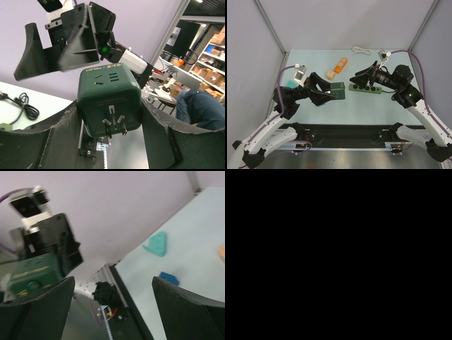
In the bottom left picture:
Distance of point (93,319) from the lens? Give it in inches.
27.2
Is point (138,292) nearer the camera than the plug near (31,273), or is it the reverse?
plug near (31,273)
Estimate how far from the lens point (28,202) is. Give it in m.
0.262
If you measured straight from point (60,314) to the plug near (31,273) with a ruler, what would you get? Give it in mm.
85
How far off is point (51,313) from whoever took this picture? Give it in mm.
108
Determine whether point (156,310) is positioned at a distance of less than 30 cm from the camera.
no
